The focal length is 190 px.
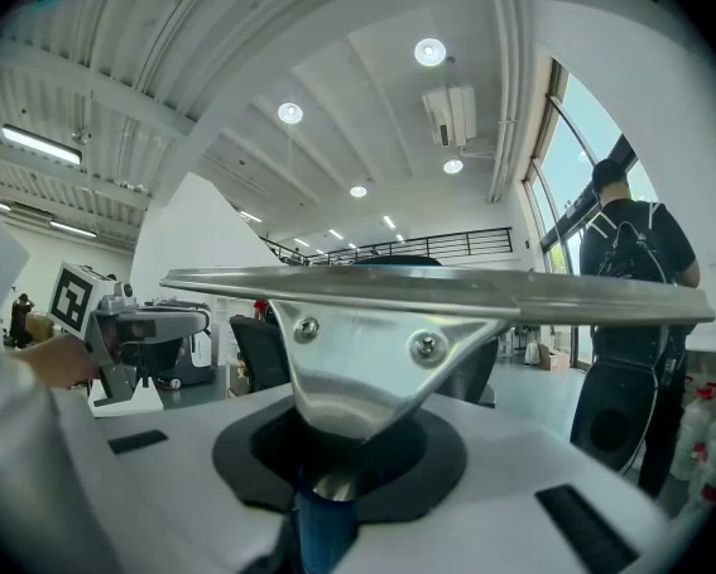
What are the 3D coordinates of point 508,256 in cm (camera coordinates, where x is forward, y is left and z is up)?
(471.2, -431.5, 86.3)

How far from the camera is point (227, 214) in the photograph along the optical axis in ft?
11.52

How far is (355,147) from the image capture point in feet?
15.40

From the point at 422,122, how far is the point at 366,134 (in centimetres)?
153.9

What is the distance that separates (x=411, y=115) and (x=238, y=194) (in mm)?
6284

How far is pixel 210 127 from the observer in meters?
0.97

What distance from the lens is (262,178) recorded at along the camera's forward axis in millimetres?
5470

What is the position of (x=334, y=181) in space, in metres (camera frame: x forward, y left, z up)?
(6.079, 0.798, 3.669)

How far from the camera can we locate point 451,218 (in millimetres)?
5482

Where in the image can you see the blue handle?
(315, 534)

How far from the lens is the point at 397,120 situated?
12.589 feet

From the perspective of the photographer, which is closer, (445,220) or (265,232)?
(445,220)

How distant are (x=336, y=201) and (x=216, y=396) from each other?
22.376 feet

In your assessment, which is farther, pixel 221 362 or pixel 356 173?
pixel 356 173

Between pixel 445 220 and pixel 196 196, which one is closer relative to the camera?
pixel 196 196

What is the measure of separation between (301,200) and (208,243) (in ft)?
14.84

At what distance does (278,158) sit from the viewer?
16.118ft

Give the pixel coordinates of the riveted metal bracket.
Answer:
(366, 364)

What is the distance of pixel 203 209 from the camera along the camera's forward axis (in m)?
2.91
